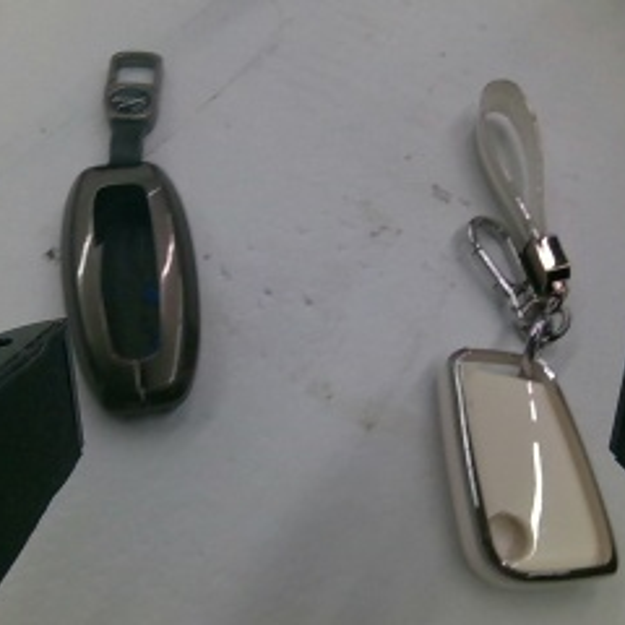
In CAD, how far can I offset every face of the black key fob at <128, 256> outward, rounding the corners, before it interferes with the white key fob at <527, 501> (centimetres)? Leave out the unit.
7.5
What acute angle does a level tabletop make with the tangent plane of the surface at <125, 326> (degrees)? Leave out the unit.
4
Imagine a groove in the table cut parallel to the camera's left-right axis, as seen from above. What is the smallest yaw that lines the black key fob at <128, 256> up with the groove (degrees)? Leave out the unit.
79
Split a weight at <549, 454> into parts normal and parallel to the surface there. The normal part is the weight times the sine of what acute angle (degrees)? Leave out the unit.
89
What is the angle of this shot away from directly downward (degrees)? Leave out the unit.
28
